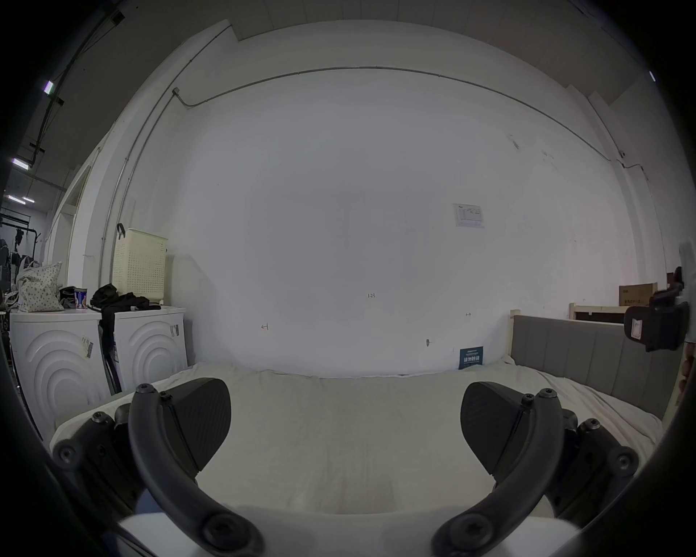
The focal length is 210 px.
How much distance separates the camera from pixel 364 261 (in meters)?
1.178

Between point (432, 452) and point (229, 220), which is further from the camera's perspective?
point (229, 220)

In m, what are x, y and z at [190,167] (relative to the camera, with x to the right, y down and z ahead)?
(-1.414, -1.005, 1.313)

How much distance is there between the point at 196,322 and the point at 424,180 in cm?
185.4

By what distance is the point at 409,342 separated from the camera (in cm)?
112.7

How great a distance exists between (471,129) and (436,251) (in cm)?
119.8

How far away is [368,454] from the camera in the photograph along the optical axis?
438mm

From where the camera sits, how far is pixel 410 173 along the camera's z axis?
120.6 cm

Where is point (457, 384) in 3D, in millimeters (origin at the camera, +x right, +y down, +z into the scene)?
(540, 521, 848)

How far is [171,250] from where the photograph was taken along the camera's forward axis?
49.51 inches

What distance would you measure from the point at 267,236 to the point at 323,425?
1082 mm

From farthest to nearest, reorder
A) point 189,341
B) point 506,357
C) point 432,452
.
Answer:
point 189,341 → point 506,357 → point 432,452

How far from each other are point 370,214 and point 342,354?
0.844 metres

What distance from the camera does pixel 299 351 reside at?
114.8 centimetres

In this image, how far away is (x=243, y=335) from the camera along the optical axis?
3.851ft

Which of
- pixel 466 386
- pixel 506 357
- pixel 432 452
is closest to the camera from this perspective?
pixel 432 452

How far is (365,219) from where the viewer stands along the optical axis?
1196 mm

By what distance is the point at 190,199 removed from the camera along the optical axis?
1284 mm

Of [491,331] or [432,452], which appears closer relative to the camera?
[432,452]

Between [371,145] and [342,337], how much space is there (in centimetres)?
127.9

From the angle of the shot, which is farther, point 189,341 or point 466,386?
point 189,341

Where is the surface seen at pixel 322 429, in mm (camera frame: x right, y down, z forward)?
(-88, 497, 566)

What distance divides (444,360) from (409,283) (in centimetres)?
52.8
